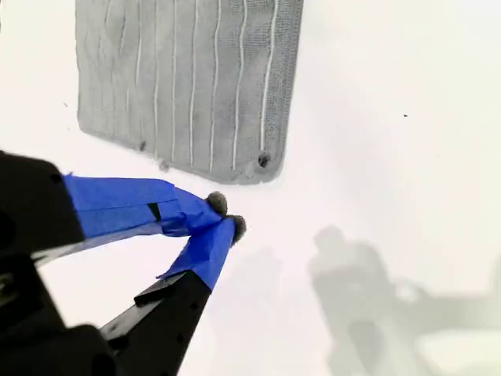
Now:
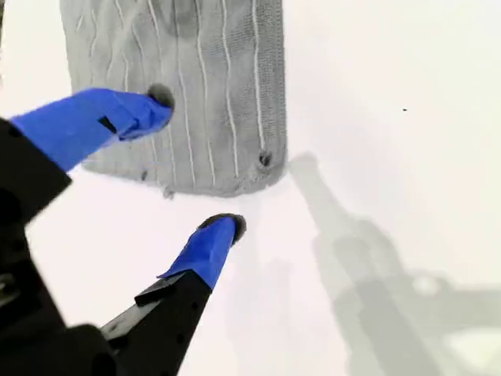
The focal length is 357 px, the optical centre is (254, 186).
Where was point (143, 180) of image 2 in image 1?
[141, 150]
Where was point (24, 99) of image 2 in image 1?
[22, 51]
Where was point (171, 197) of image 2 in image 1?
[166, 170]
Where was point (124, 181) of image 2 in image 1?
[121, 149]
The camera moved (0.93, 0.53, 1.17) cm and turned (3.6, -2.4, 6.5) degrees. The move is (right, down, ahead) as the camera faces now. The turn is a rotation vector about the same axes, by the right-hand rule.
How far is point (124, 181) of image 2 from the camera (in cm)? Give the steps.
In image 1: (121, 149)
Lens distortion: small
Corrected for the turn = (121, 149) rotated by (-3.6, 2.4, -6.5) degrees = (136, 186)
Parallax in x = 136 − 124 = 12 px
Pixels from centre = 136 − 254 = -118 px
Depth = (focal length × move right − pixels from centre × move ahead) / parallax = (357 × 0.93 − (-118) × 1.17) / 12 = (332.01 − (-138.06)) / 12 = 470.07 / 12 = 39.2 cm
